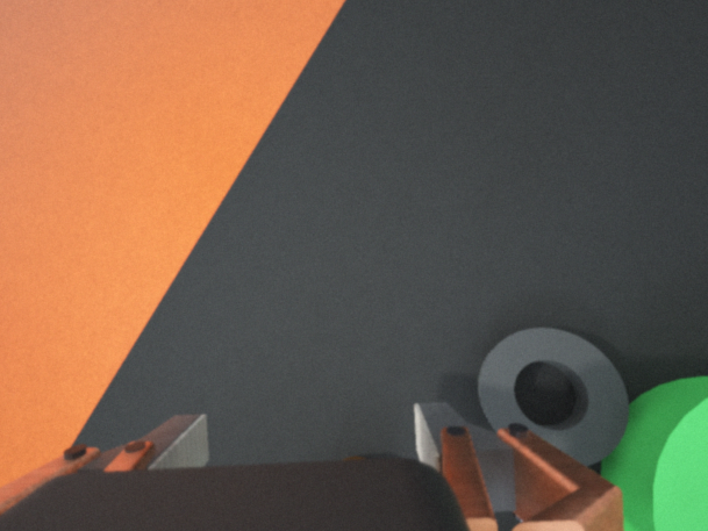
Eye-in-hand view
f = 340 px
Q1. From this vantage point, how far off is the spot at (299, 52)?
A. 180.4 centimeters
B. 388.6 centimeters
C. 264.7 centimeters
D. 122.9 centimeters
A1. D

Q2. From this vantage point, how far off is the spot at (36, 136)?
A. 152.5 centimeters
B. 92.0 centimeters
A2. A

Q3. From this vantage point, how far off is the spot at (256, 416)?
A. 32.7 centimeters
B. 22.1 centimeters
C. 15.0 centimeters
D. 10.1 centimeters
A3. B

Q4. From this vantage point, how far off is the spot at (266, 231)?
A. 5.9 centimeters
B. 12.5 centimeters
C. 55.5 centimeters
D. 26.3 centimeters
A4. D

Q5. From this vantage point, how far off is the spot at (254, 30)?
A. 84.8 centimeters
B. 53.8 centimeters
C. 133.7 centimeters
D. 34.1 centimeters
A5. C

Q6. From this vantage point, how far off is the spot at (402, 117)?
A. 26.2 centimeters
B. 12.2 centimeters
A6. A

